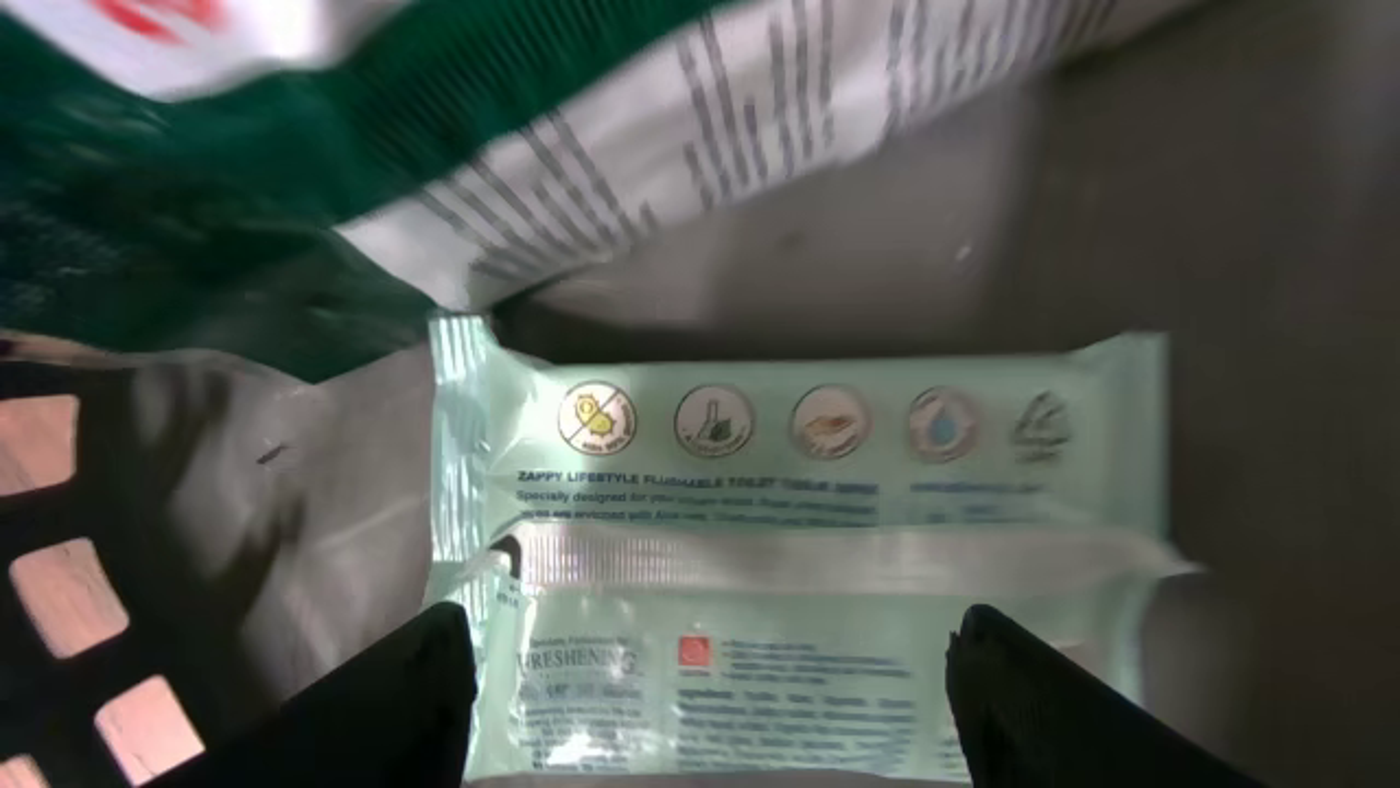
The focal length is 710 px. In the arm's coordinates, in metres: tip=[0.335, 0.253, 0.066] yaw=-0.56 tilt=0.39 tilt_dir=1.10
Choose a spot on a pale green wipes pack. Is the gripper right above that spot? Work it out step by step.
Pale green wipes pack: at (692, 653)
Going straight down, the gripper lands at: (706, 571)
Offset right in the image ≈ -0.001 m
Offset up in the image ≈ -0.015 m
Image right, in the arm's axes = (cos(yaw), sin(yaw)) = (cos(-0.56), sin(-0.56)) = (0.847, -0.531)
Image up, in the arm's axes = (-sin(yaw), cos(yaw)) = (0.531, 0.847)
Move = offset right × image right + offset up × image up = -0.001 × (0.847, -0.531) + (-0.015) × (0.531, 0.847) = (-0.009, -0.012) m
Goal = tip + move = (0.335, 0.253) + (-0.009, -0.012) = (0.326, 0.241) m
Length of the move = √((-0.009)² + (-0.012)²) = 0.015 m
Lined up (within 0.02 m)? 0.015 < 0.02, so yes
